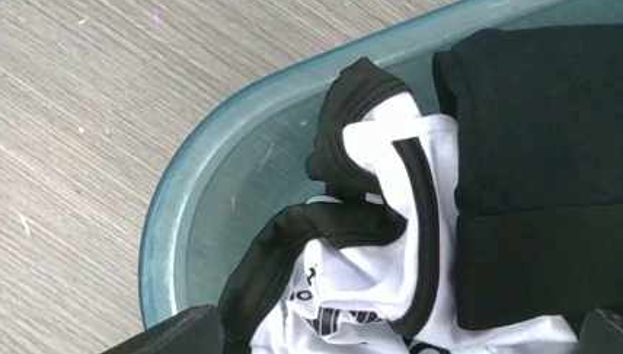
- far object the spot at [50, 114] vs the spot at [284, 329]: spot at [50, 114]
- depth of the spot at [304, 51] (centimetres): 31
- depth to the spot at [108, 343] (centimetres): 30
- estimated depth of the spot at [331, 239] (centimetres): 22
- distance camera to the spot at [403, 309] (centimetres): 19
- distance from camera to the spot at [482, 348] (centimetres): 22
